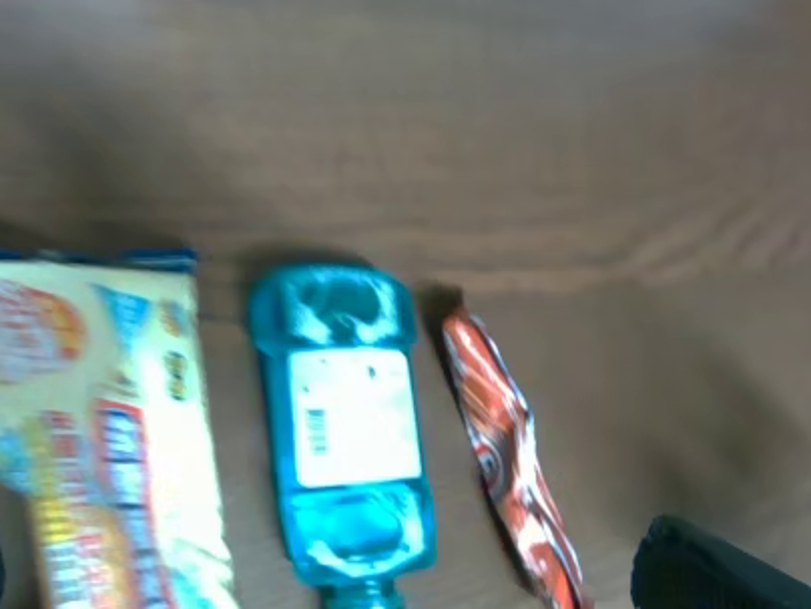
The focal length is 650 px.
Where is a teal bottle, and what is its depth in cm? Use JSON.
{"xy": [334, 312], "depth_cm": 28.7}
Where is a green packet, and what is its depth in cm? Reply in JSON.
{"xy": [53, 348], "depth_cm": 20.5}
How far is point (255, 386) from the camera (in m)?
0.302
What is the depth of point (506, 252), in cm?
38.2
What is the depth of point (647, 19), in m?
0.502
